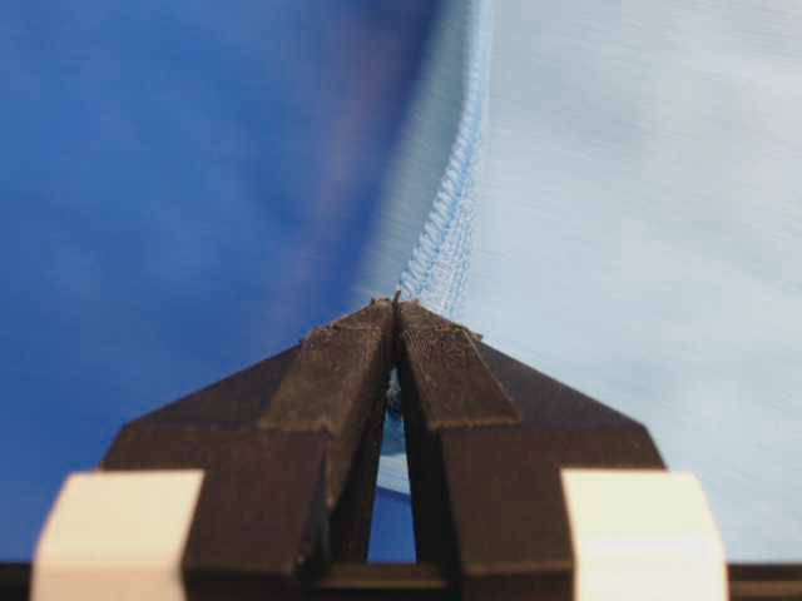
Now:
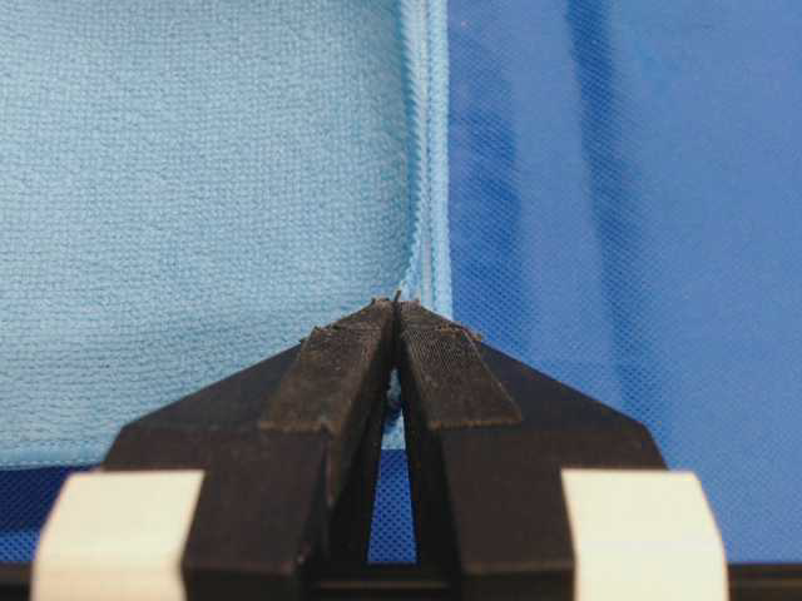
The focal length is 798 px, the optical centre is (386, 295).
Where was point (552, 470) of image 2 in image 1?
on the gripper
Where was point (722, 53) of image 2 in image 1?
out of view
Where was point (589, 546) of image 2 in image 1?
on the gripper
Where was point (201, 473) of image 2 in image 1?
on the gripper
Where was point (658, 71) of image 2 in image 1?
out of view
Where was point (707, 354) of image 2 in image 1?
out of view
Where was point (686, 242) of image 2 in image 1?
out of view
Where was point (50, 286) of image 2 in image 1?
out of view
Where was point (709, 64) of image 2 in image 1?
out of view
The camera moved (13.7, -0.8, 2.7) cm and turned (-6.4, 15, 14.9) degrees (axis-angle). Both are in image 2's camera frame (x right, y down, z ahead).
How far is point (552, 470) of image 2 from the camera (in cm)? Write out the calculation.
Same point in image 1: it moves with the camera, so can't triangulate
Depth: about 8.4 cm
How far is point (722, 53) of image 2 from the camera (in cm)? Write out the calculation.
Same point in image 1: out of view, so can't triangulate
Depth: about 21.5 cm
